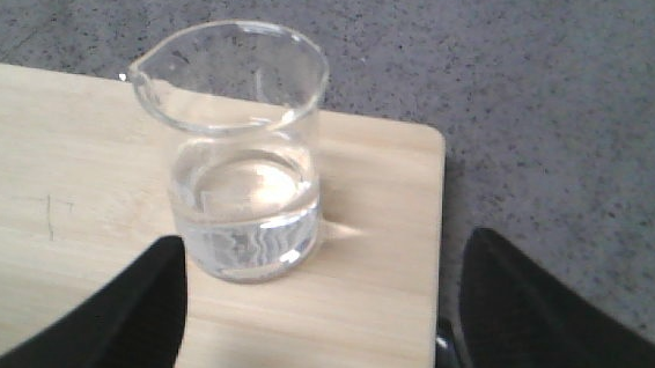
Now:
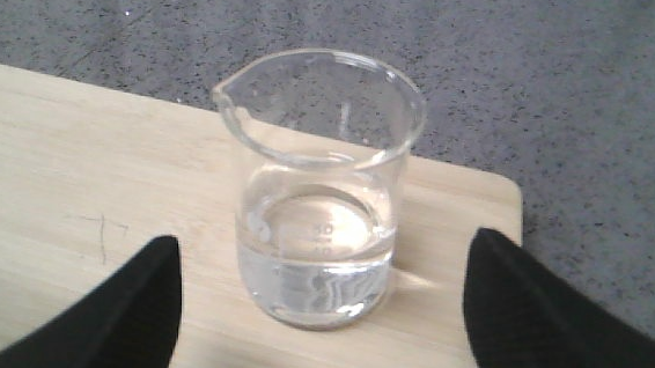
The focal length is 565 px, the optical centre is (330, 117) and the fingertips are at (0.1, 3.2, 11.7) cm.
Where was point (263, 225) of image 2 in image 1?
[193, 194]
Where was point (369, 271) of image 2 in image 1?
[296, 222]
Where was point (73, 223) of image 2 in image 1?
[20, 204]
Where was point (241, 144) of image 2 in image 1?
[157, 121]
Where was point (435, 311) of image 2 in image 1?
[362, 256]
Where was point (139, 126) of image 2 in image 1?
[80, 106]
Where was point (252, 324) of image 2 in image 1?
[192, 283]
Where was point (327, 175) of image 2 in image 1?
[250, 139]
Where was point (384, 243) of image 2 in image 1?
[307, 195]
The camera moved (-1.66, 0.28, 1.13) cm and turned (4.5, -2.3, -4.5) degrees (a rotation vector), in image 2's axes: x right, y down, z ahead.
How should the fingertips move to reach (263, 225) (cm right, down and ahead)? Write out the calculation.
In image 1: (193, 194)
Lens distortion: small
Corrected for the turn = (193, 194) rotated by (-4.5, 2.3, 4.5) degrees = (208, 229)
Shift in x = 208 - 263 = -55 px
Pixels from centre = 208 - 330 = -122 px
Depth = (focal length * move right - pixels from centre * move ahead) / shift = (565 * (-1.66) - (-122) * 1.13) / (-55) = (-937.9 - (-137.86)) / (-55) = -800.04 / (-55) = 14.5 cm
Right of the camera = (x - centre x) * depth / focal length = (263 - 330) * 14.5 / 565 = -1.7 cm
Down from the camera = (y - centre y) * depth / focal length = (225 - 117) * 14.5 / 565 = 2.8 cm
Offset = (right, down, depth) - fingertips = (-1.7, 2.8, 14.5) - (0.1, 3.2, 11.7) = (-1.8, -0.4, 2.8) cm
Between the fingers? no
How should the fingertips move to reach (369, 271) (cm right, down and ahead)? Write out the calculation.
In image 1: (296, 222)
Lens distortion: small
Corrected for the turn = (296, 222) rotated by (-4.5, 2.3, 4.5) degrees = (308, 266)
Shift in x = 308 - 369 = -61 px
Pixels from centre = 308 - 330 = -22 px
Depth = (focal length * move right - pixels from centre * move ahead) / shift = (565 * (-1.66) - (-22) * 1.13) / (-61) = (-937.9 - (-24.86)) / (-61) = -913.04 / (-61) = 15.0 cm
Right of the camera = (x - centre x) * depth / focal length = (369 - 330) * 15.0 / 565 = 1.0 cm
Down from the camera = (y - centre y) * depth / focal length = (271 - 117) * 15.0 / 565 = 4.1 cm
Offset = (right, down, depth) - fingertips = (1.0, 4.1, 15.0) - (0.1, 3.2, 11.7) = (0.9, 0.9, 3.3) cm
Between the fingers? no
